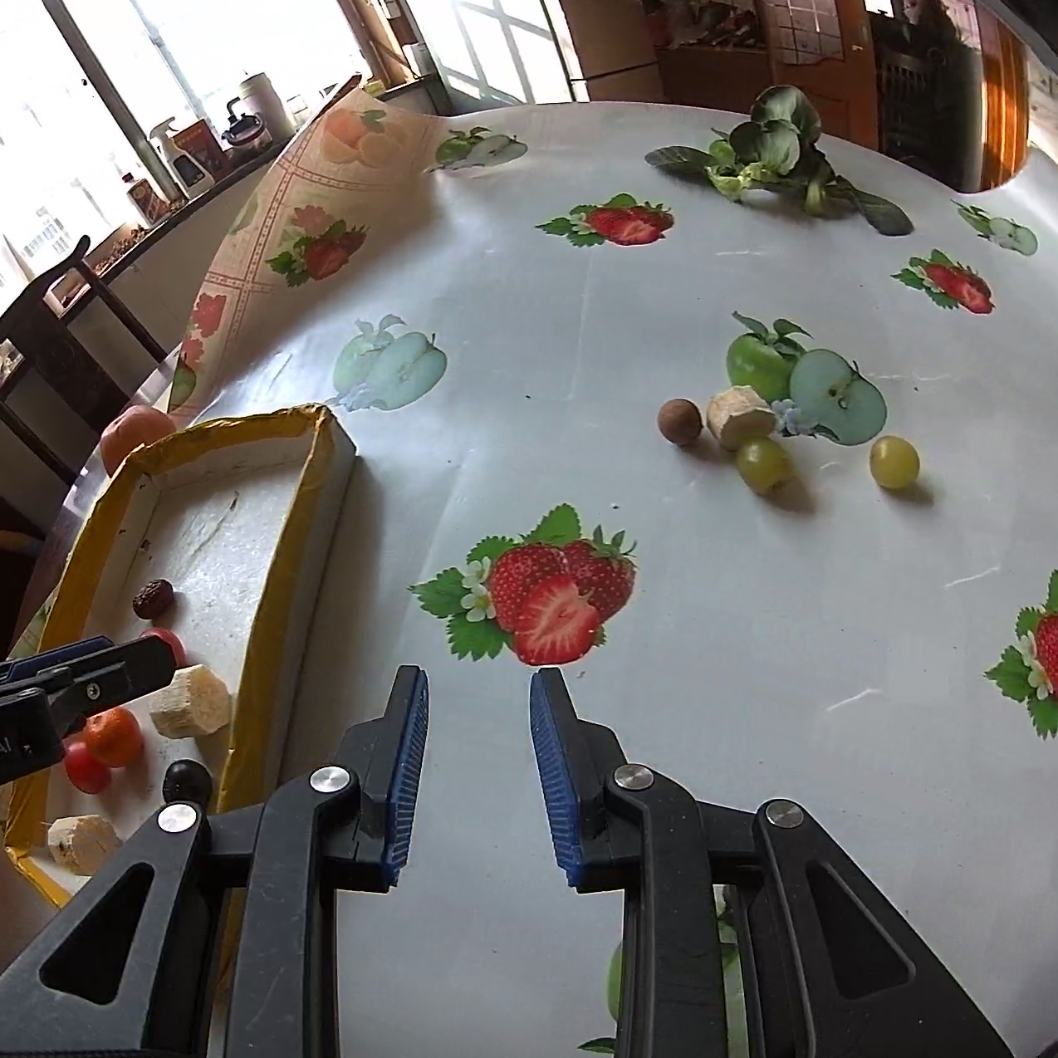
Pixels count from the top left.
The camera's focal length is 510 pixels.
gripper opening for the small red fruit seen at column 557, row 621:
0.036 metres
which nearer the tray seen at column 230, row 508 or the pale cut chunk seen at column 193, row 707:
The pale cut chunk
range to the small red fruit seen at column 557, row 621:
0.203 metres
